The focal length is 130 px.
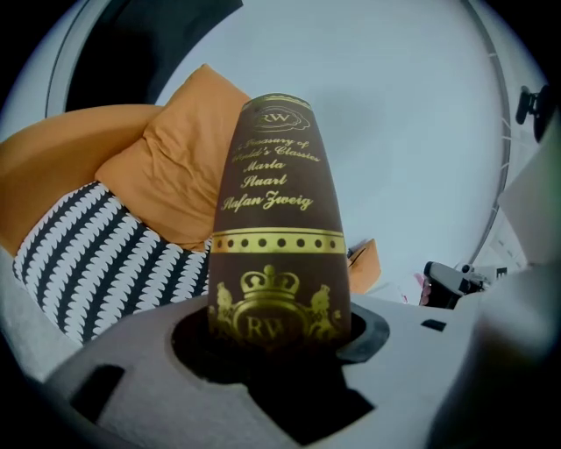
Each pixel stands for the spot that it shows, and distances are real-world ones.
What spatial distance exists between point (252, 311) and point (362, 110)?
2.205 ft

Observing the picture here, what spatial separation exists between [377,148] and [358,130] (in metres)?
0.121

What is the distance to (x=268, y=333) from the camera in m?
0.062

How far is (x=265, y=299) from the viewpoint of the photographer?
2.61 inches

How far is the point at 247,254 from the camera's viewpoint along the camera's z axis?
0.240 feet

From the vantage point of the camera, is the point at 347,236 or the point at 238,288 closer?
the point at 238,288

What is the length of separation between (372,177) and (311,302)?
0.669 metres

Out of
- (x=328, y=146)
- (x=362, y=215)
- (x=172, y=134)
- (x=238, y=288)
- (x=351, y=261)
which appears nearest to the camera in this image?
(x=238, y=288)

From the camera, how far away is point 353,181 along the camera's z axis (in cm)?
54.5

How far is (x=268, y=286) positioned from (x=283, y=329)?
2.7cm

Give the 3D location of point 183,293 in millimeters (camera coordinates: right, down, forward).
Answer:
(-225, 162, 244)

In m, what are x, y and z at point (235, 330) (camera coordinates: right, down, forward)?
(-0.027, 0.064, 0.064)

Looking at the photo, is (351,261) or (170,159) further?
(351,261)

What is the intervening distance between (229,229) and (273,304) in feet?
0.170

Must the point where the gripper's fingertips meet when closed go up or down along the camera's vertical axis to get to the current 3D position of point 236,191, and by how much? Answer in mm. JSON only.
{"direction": "up", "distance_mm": 75}

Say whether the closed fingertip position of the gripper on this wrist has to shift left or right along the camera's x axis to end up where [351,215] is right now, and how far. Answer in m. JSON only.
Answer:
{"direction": "right", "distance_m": 0.366}

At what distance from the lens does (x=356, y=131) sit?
427mm

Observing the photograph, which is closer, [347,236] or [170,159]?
[170,159]

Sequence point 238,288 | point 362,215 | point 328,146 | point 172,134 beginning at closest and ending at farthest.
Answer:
point 238,288 < point 172,134 < point 328,146 < point 362,215

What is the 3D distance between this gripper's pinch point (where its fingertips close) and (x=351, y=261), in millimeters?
765

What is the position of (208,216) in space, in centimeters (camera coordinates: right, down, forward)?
(-20.7, -2.1, 34.8)

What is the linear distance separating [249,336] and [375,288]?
159.1 cm

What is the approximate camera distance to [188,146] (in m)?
0.267

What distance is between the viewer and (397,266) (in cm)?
92.8

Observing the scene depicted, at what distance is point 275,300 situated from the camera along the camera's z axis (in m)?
0.066

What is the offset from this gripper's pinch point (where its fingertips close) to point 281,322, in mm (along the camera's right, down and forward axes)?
(-8, 1, -47)

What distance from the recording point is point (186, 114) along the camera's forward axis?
23.2 centimetres
